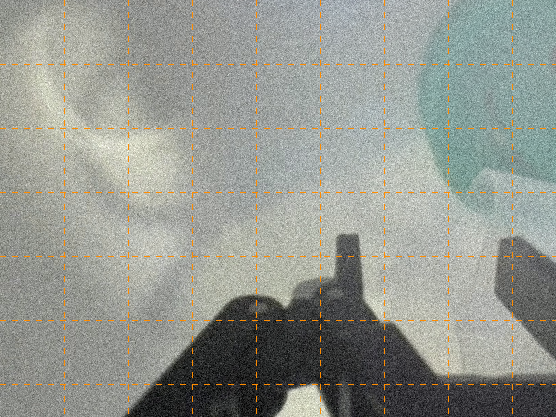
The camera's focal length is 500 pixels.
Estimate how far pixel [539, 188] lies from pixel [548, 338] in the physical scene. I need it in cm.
6.5
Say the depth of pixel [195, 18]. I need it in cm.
19.6
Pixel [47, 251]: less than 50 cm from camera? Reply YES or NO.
YES
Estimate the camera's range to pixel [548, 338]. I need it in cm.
12.6
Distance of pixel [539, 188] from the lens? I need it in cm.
17.1
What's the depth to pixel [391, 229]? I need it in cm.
23.2
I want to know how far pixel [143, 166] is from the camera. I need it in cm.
22.8
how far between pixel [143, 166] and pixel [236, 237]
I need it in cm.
5.2
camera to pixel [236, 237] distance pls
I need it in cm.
24.1
